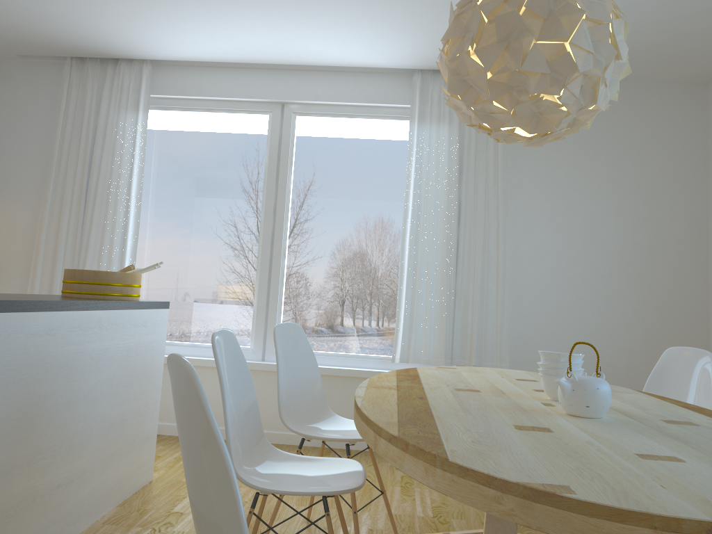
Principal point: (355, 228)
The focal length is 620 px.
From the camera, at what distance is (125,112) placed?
456 centimetres

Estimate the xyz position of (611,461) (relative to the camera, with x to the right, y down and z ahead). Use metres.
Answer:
(0.52, 0.47, 1.24)

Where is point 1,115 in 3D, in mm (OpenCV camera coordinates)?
(-2712, -864, 4702)

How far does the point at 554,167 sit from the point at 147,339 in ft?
9.71

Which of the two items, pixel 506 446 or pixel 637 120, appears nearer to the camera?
pixel 506 446

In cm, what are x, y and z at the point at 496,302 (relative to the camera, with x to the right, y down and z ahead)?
(97, 51, 424)

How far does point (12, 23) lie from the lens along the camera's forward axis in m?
4.09

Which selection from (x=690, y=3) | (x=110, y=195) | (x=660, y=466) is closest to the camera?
(x=660, y=466)

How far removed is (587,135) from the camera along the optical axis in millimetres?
4406

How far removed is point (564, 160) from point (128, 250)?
3.19 metres

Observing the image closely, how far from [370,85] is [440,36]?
0.81m

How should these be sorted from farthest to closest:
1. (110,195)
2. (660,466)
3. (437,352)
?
(110,195), (437,352), (660,466)

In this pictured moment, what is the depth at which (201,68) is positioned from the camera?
4648 millimetres

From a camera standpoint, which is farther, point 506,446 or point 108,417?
point 108,417

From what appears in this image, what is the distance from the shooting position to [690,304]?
4221 millimetres

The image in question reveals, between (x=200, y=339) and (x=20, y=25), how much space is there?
2.46m

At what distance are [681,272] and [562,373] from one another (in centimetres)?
273

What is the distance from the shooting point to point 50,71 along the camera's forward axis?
472 cm

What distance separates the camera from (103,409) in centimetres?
268

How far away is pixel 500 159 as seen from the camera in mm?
4347

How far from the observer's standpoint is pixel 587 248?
14.1 feet

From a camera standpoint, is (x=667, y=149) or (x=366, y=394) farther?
(x=667, y=149)

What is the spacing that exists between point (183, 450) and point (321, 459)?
1101 mm
